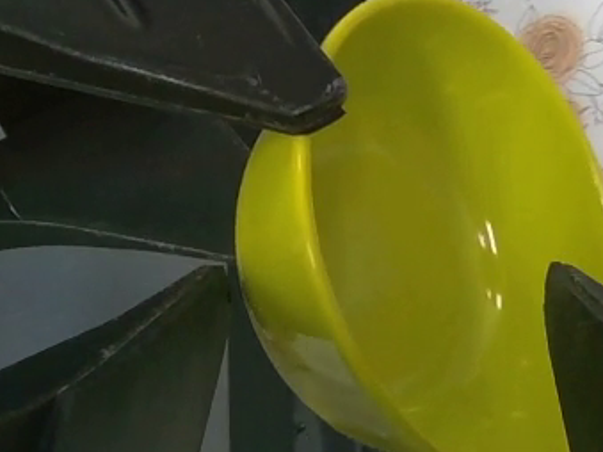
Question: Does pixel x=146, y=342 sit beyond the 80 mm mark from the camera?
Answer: yes

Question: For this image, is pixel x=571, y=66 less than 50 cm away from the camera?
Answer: yes

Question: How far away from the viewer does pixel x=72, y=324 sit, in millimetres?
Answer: Estimated at 590 mm.

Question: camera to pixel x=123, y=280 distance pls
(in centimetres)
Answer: The camera is 55.8 cm from pixel x=123, y=280.

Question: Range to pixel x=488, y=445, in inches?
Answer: It's 6.1 in away.

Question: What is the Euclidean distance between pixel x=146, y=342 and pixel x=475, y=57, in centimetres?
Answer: About 11.6 cm, straight-line.

